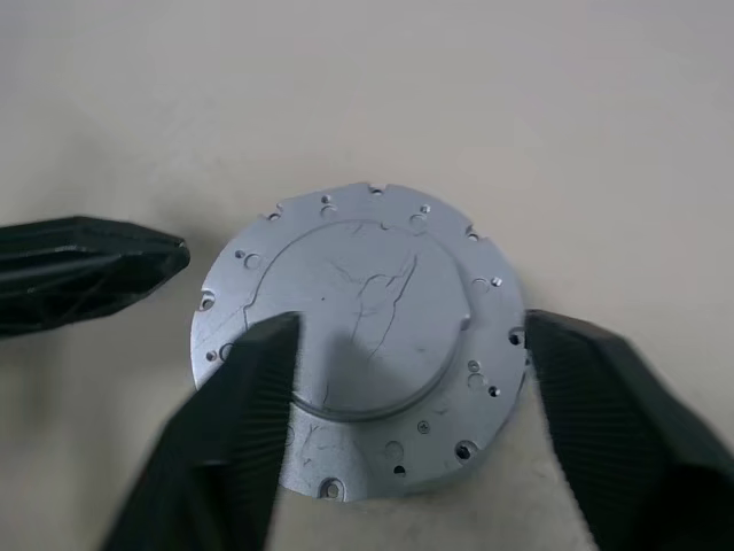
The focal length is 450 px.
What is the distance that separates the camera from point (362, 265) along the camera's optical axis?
0.397 ft

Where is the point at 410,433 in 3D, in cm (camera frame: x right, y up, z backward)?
(1.2, -3.9, -11.1)

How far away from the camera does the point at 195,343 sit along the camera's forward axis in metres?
0.12

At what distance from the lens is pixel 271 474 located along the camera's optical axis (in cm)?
7.6

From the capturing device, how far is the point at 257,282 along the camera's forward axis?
4.90 inches

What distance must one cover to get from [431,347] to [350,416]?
2.6 cm

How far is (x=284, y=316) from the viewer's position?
0.319 ft

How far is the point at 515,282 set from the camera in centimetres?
12.3

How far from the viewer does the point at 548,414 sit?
0.290 feet

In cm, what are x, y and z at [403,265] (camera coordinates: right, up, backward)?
(1.1, 0.2, -12.0)

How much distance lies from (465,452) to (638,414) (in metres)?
0.05

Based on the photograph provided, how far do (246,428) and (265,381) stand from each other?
1.1cm

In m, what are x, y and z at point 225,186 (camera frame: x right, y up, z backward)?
(-0.065, 0.042, -0.216)

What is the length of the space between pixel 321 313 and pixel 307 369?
0.01m

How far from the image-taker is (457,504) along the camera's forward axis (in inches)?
5.01

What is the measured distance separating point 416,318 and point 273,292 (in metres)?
0.04

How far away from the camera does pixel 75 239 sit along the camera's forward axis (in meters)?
0.14
